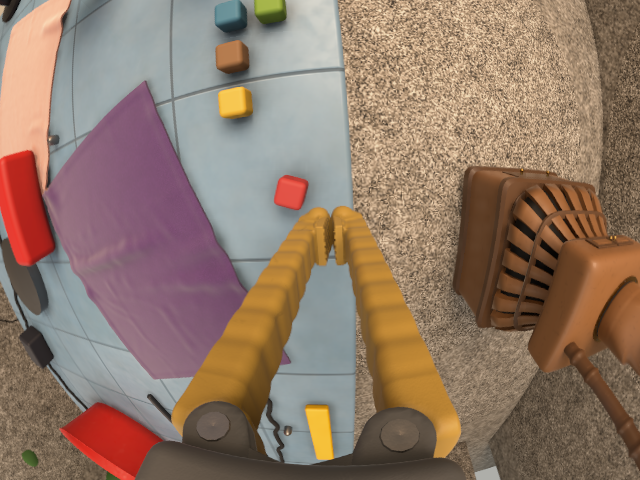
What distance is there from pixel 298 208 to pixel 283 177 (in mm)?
39

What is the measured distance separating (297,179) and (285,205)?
0.110ft

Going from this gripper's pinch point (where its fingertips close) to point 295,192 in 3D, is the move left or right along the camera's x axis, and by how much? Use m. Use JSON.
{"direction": "left", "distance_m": 0.038}

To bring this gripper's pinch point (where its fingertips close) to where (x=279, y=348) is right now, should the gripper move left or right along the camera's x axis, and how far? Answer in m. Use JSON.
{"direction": "left", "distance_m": 0.028}

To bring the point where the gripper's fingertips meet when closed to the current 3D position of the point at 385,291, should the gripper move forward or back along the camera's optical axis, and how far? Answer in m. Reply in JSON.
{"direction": "back", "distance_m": 0.121}

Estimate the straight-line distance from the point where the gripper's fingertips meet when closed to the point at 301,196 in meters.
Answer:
0.081

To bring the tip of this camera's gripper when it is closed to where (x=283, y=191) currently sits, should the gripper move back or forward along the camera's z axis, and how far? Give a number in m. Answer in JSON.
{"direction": "forward", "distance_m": 0.061}

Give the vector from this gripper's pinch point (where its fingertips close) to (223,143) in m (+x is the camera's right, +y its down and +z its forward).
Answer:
(-0.133, -0.115, 0.077)

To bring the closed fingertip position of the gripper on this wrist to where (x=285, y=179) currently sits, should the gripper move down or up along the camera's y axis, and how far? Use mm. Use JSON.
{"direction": "up", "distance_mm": 60}

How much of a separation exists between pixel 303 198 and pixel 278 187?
31mm

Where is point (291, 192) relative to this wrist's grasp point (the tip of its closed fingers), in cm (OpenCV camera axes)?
(-4.2, -4.5, 6.1)

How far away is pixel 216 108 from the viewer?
0.293m

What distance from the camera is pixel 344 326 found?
40.1 centimetres

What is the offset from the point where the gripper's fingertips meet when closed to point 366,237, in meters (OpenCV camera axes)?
(0.020, 0.006, -0.060)

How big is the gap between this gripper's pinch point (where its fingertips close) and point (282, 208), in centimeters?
12.4

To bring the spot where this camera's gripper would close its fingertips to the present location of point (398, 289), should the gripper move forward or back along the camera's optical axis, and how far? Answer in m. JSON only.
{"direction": "back", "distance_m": 0.121}

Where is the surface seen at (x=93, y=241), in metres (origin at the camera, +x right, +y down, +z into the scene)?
(-0.429, 0.003, 0.378)

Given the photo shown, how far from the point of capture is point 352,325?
1.313 feet

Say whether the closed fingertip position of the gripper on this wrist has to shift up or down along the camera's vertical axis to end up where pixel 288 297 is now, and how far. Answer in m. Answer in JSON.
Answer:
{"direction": "down", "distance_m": 0.036}

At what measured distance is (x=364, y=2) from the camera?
2.441ft
